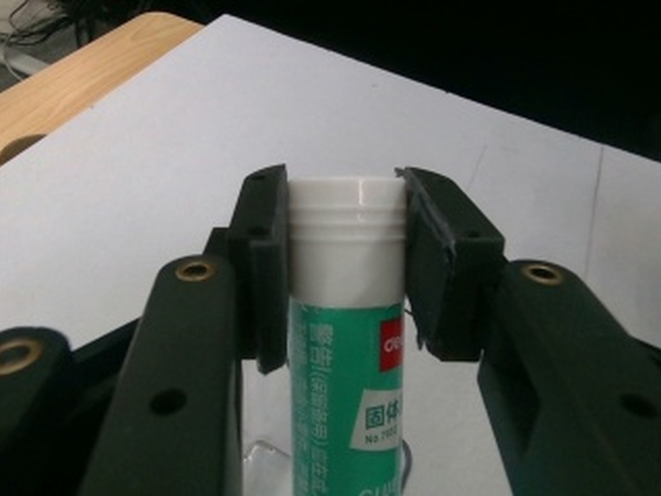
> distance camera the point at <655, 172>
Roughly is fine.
The distance between the lens and the point at <655, 172> is 39 centimeters.
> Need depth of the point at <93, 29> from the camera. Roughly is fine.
The point at <93, 29> has a depth from the camera of 154 centimeters.
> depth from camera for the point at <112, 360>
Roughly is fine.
The depth of the point at <112, 360> is 7 centimeters.
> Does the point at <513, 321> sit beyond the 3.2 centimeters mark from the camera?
Yep
